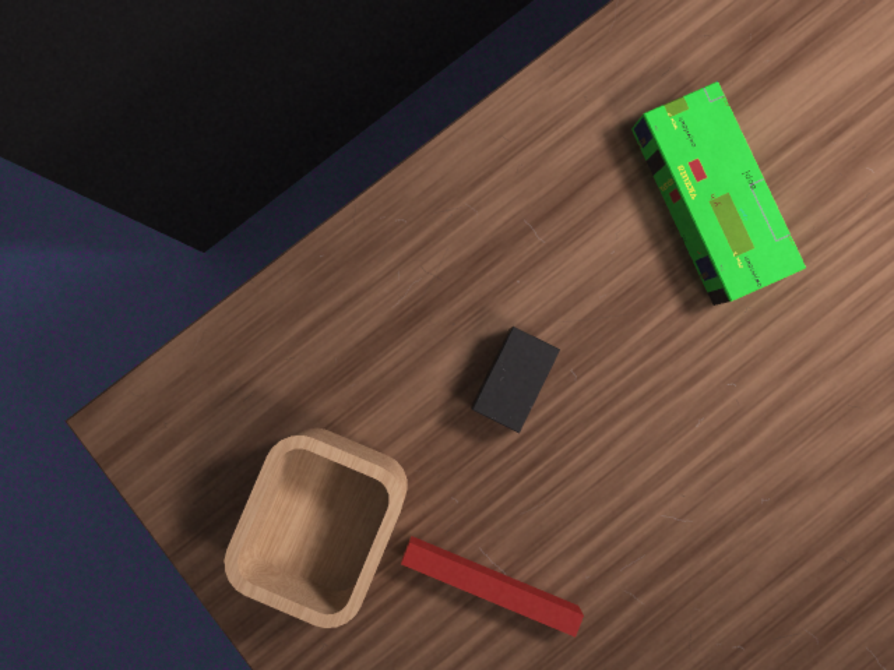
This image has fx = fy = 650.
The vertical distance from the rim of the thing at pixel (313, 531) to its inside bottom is 4 centimetres.
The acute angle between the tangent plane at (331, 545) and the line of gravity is 90°.
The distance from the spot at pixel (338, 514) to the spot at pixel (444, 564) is 8 centimetres.
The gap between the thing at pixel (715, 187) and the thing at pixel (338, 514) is 24 centimetres.
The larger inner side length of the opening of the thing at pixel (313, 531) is 9 centimetres.
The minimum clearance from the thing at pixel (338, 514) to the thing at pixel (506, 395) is 6 centimetres.
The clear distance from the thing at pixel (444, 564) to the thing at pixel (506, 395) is 9 centimetres.
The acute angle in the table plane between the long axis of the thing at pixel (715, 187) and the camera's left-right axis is 66°.
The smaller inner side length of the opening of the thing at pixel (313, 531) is 7 centimetres.
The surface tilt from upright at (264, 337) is 90°.
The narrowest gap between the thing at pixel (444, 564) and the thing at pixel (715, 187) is 22 centimetres.
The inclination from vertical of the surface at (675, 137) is 90°.
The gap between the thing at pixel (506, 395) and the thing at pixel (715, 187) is 11 centimetres.
